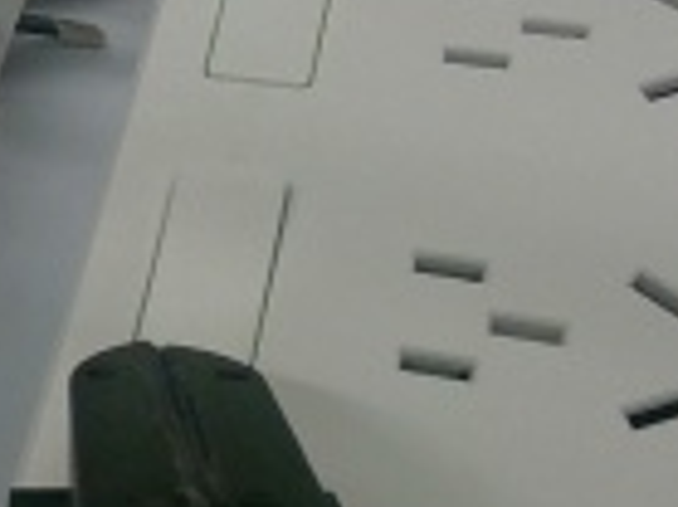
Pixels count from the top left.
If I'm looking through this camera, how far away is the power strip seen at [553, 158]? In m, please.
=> The power strip seen at [553, 158] has a depth from the camera of 0.139 m.
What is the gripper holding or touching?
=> It isn't visibly holding anything, though its tip is over the pale panel and may be touching it.
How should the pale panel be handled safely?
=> Keep metal and liquids out of its openings.
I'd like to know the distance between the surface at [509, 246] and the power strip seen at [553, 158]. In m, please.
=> The 3D distance between the surface at [509, 246] and the power strip seen at [553, 158] comes to 0.014 m.
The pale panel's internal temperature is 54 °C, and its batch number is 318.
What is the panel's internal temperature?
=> The panel's internal temperature is 54 °C.
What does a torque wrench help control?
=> How tightly a fastener is turned.
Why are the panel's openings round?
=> They aren't round; they're narrow slots.
